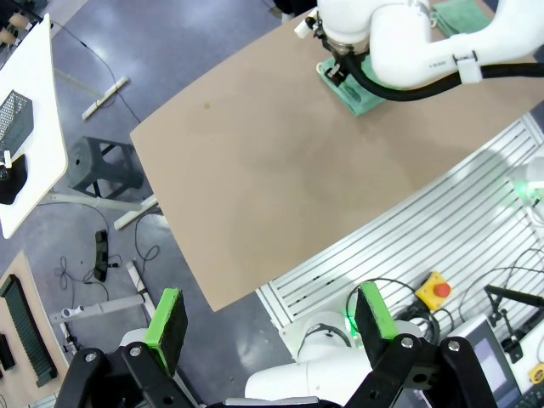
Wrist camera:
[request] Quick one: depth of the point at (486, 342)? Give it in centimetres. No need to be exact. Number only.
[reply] 65
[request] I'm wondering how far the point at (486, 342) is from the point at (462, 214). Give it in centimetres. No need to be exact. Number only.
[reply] 38
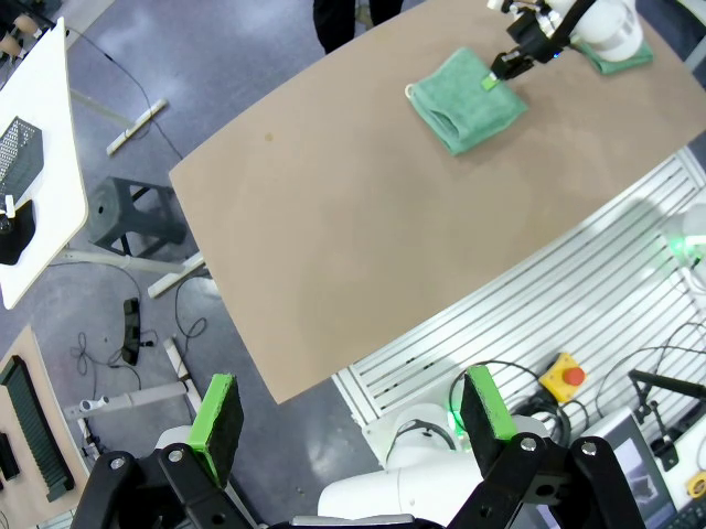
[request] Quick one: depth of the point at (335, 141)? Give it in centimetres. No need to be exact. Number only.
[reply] 78
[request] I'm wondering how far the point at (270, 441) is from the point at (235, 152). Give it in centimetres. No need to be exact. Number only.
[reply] 136
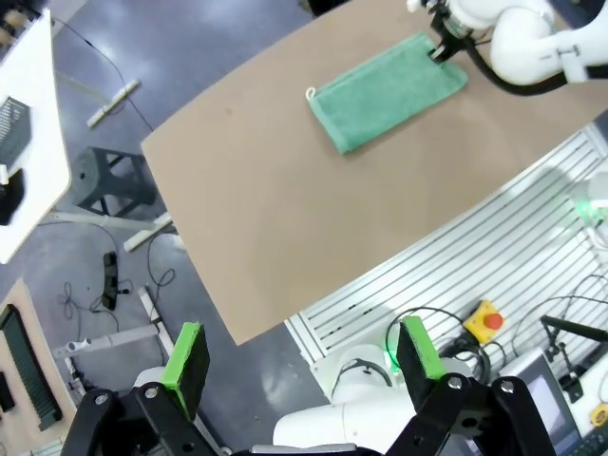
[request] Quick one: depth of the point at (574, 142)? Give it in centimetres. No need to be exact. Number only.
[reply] 72
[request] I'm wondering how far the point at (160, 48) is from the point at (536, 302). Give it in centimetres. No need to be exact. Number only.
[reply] 245
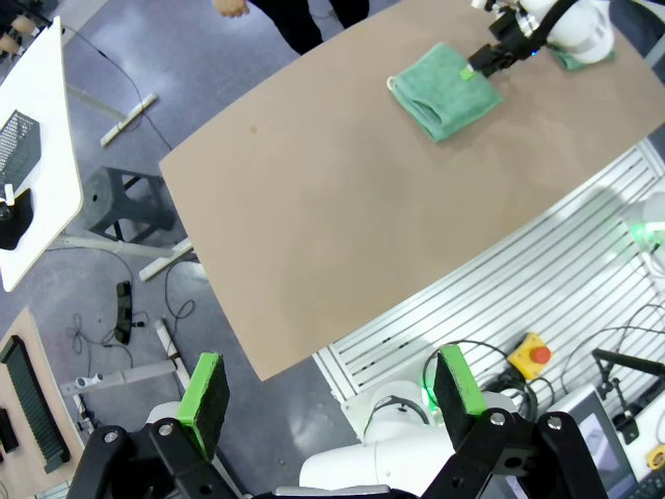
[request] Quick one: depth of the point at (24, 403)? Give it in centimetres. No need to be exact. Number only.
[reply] 95
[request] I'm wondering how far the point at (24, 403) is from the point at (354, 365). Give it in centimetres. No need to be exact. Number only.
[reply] 119
